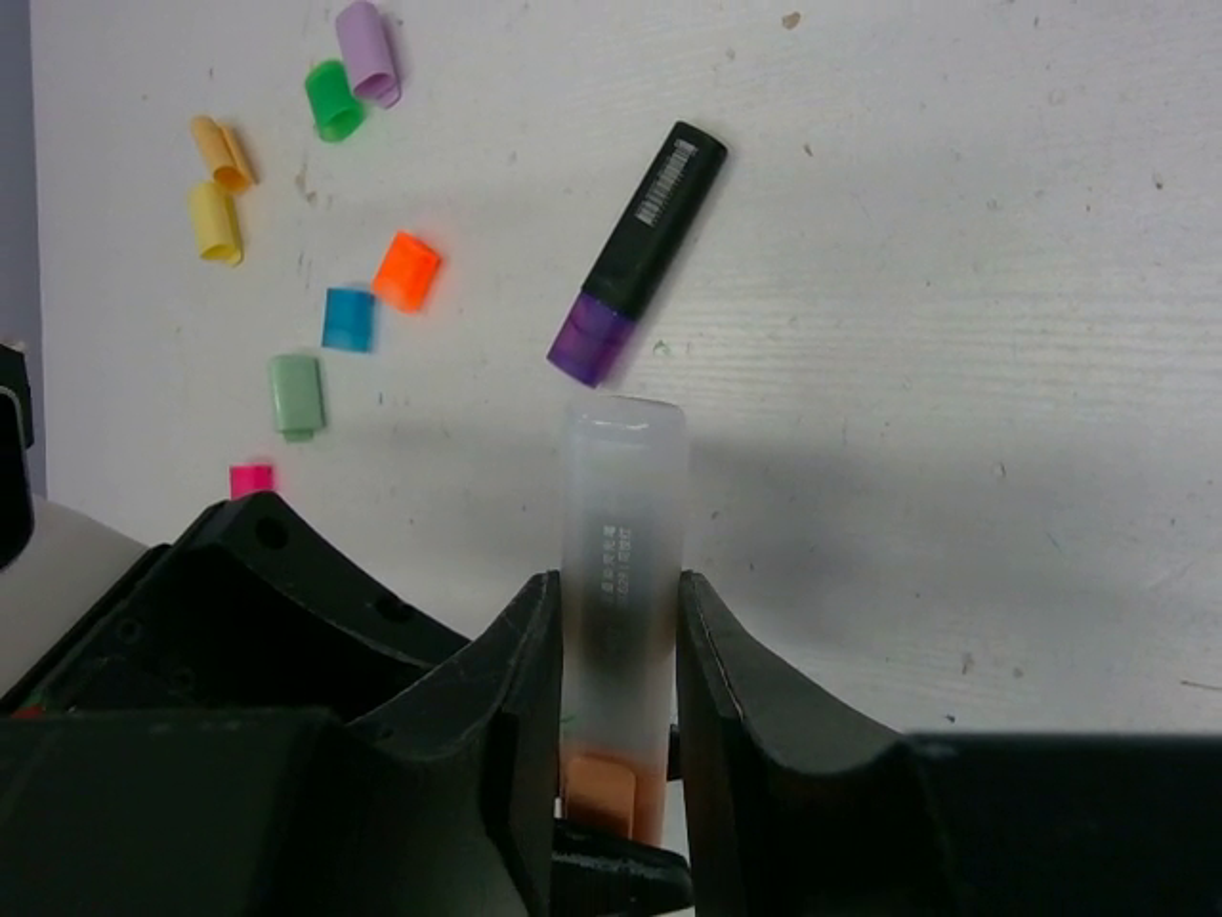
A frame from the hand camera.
* **width of the purple cap at [592, 339]:** 2.6 cm
* **breadth of the orange cap at [409, 266]:** 2.5 cm
* **the black purple-capped highlighter len:** 10.3 cm
* **which nearer the orange cap at [409, 266] or the purple cap at [592, 339]:** The purple cap
* **the black purple-capped highlighter range from camera:** 28.5 cm
* **required jaw opening for the black purple-capped highlighter:** 2.5 cm
